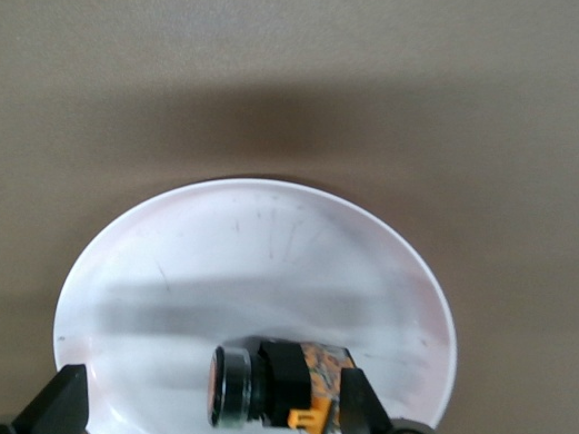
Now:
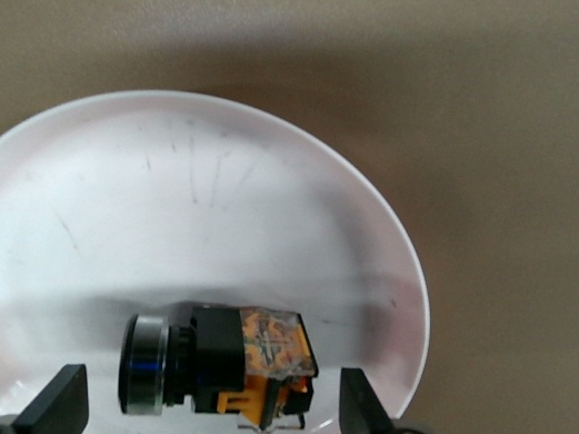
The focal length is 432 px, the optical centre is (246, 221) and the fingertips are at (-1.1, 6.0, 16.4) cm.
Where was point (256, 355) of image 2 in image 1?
[319, 381]
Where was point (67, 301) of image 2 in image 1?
[155, 332]
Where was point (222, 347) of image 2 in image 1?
[293, 375]
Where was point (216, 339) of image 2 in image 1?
[287, 368]
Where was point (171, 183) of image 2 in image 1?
[254, 242]
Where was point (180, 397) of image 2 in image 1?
[258, 414]
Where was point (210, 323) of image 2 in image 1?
[279, 355]
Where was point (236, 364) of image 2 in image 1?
[305, 388]
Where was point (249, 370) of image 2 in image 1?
[315, 393]
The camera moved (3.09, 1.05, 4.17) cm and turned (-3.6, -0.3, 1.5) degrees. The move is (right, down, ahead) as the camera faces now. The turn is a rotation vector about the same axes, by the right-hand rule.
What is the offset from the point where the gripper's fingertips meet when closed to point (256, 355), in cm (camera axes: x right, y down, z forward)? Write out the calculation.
Same point in image 1: (319, 381)
Lens distortion: small
With the camera's turn undone = (319, 381) rotated by (3.6, 0.3, -1.5) degrees = (324, 349)
Parallax in x = 324 - 256 = 68 px
Pixels from centre = 324 - 246 = 78 px
Depth = (focal length * move right - pixels from centre * move ahead) / parallax = (432 * 3.09 - 78 * 4.17) / 68 = (1334.88 - 325.26) / 68 = 1009.62 / 68 = 14.8 cm
Right of the camera = (x - centre x) * depth / focal length = (256 - 246) * 14.8 / 432 = 0.3 cm
Down from the camera = (y - centre y) * depth / focal length = (355 - 221) * 14.8 / 432 = 4.6 cm
Offset = (right, down, depth) - fingertips = (0.3, 4.6, 14.8) - (-1.1, 6.0, 16.4) = (1.4, -1.4, -1.6) cm
Between the fingers? maybe
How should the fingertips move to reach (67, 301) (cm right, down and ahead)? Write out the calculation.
Same point in image 1: (155, 332)
Lens distortion: small
With the camera's turn undone = (155, 332) rotated by (3.6, 0.3, -1.5) degrees = (161, 306)
Parallax in x = 161 - 67 = 94 px
Pixels from centre = 161 - 246 = -85 px
Depth = (focal length * move right - pixels from centre * move ahead) / parallax = (432 * 3.09 - (-85) * 4.17) / 94 = (1334.88 - (-354.45)) / 94 = 1689.33 / 94 = 18.0 cm
Right of the camera = (x - centre x) * depth / focal length = (67 - 246) * 18.0 / 432 = -7.5 cm
Down from the camera = (y - centre y) * depth / focal length = (301 - 221) * 18.0 / 432 = 3.3 cm
Offset = (right, down, depth) - fingertips = (-7.5, 3.3, 18.0) - (-1.1, 6.0, 16.4) = (-6.4, -2.7, 1.6) cm
Between the fingers? no
